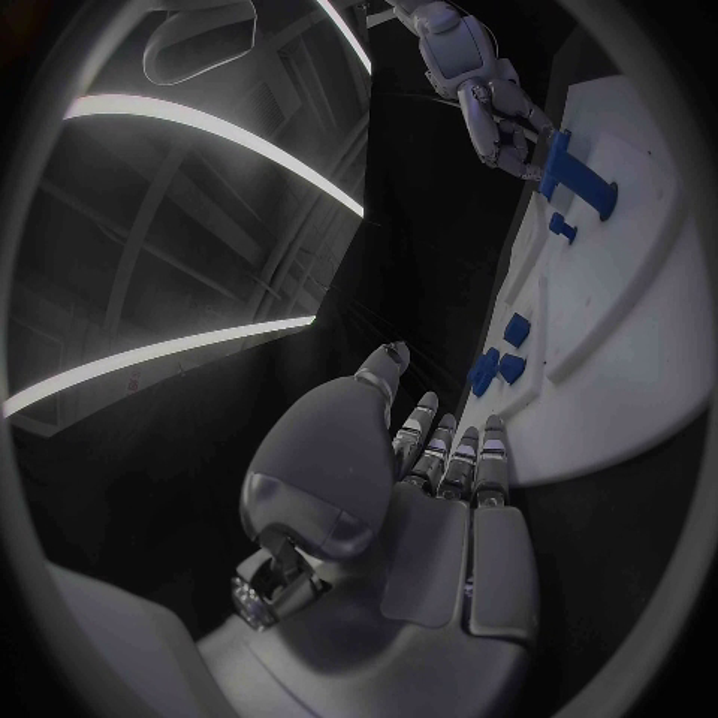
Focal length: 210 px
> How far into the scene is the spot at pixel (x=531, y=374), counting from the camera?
98 mm
